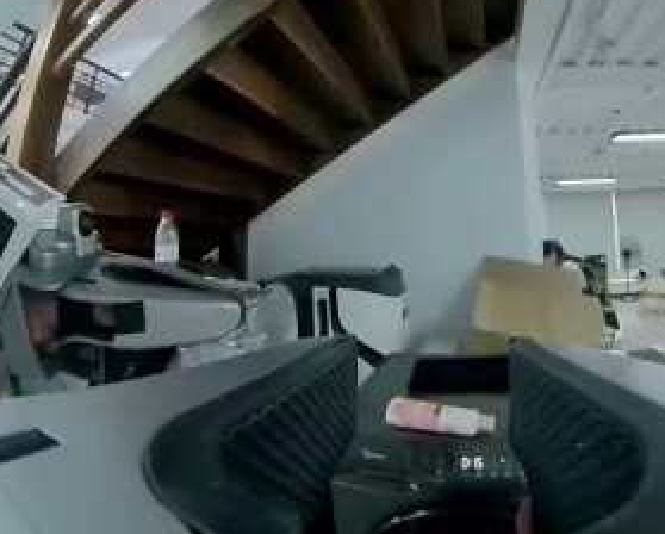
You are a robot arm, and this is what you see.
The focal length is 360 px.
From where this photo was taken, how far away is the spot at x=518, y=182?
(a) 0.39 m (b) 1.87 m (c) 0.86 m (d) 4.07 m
(b) 1.87 m
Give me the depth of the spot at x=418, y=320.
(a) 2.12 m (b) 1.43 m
(a) 2.12 m
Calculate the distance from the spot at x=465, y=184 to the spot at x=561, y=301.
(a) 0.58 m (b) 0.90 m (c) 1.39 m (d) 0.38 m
(b) 0.90 m
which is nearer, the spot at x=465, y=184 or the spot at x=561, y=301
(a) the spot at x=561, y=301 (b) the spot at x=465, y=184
(a) the spot at x=561, y=301
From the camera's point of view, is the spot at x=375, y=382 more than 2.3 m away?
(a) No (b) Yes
(a) No
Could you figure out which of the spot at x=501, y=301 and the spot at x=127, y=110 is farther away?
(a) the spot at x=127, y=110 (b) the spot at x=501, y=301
(b) the spot at x=501, y=301
